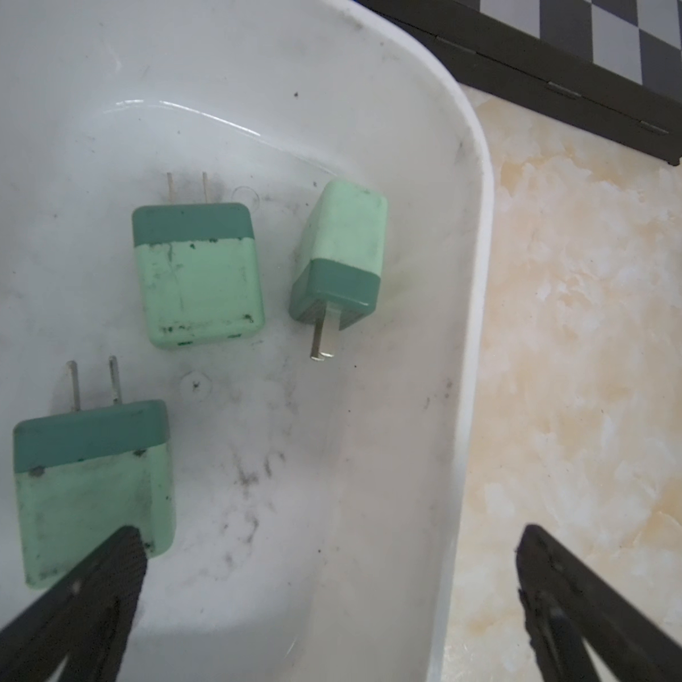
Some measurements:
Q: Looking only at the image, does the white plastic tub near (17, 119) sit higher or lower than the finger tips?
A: higher
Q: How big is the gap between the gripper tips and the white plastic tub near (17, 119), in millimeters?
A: 159
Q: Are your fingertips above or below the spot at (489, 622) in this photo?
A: above
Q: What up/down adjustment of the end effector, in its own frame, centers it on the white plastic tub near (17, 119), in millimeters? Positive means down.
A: -91
